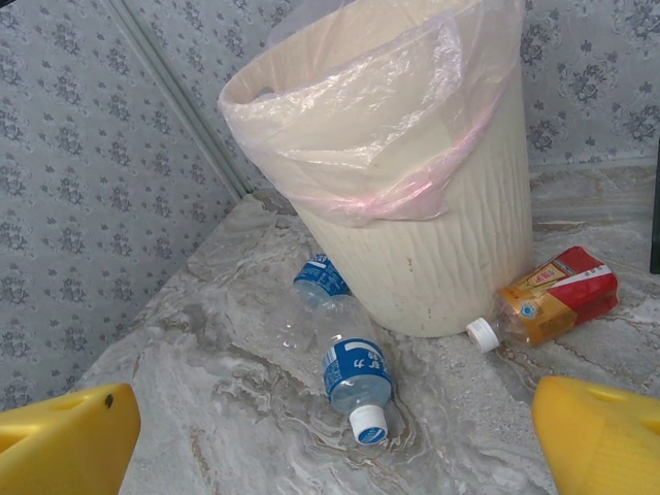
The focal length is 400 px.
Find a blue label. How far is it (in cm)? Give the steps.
Location: (352, 358)
Endpoints: (324, 371), (383, 357)
Apparent size = √((383 − 324)² + (371 − 357)²) = 61 px
Real size ≈ 5.9 cm
Distance from the camera = focal length × real size / apparent size = 400 × 5.9 / 61 = 38.7 cm
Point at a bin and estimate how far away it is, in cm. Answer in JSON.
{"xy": [382, 116], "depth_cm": 25.5}
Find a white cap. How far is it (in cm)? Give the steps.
Location: (367, 418)
Endpoints: (363, 405), (373, 443)
Apparent size = √((373 − 363)² + (443 − 405)²) = 39 px
Real size ≈ 3.3 cm
Distance from the camera = focal length × real size / apparent size = 400 × 3.3 / 39 = 33.8 cm
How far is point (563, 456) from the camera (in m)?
0.083
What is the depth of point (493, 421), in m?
0.349
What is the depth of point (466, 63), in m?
0.247
